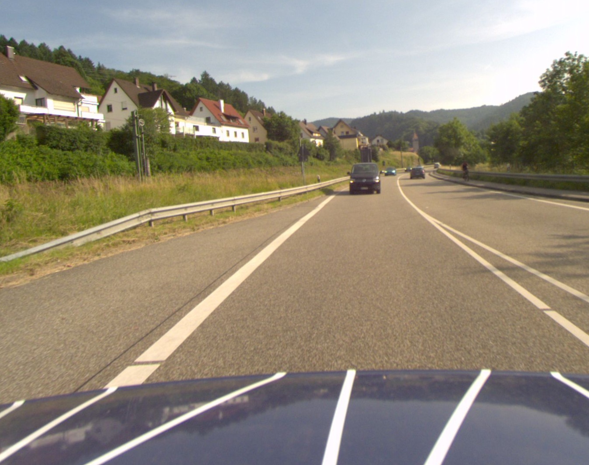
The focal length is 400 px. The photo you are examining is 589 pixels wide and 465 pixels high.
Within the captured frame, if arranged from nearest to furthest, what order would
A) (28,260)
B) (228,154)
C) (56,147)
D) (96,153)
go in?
1. (28,260)
2. (56,147)
3. (96,153)
4. (228,154)

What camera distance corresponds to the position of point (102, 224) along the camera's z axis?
461 inches

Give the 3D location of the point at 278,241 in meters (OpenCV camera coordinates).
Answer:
(-0.28, 0.18, 9.71)

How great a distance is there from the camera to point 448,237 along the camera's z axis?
9.15 metres

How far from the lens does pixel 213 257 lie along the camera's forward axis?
8596 mm

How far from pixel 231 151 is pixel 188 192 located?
152 feet

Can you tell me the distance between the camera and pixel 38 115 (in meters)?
46.0

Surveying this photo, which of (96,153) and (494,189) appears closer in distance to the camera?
(494,189)

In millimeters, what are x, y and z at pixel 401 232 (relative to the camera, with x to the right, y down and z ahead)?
(2881, -11, 10233)

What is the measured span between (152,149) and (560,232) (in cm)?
4184

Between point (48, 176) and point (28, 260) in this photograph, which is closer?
point (28, 260)

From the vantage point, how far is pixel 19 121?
3716cm

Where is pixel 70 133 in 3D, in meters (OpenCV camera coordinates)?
(-19.89, -9.32, 38.71)

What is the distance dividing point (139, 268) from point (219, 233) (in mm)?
3875

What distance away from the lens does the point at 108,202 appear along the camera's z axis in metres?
12.7

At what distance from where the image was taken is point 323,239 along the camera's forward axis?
31.8 feet

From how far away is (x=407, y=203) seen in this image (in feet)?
58.4

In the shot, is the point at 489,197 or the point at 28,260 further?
the point at 489,197

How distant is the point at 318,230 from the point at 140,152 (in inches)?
1133

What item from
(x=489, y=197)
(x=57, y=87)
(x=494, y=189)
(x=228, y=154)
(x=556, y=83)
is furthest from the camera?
(x=228, y=154)

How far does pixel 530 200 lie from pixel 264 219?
1125cm

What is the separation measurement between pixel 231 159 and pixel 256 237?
50033mm

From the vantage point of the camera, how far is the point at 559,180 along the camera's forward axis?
17718mm
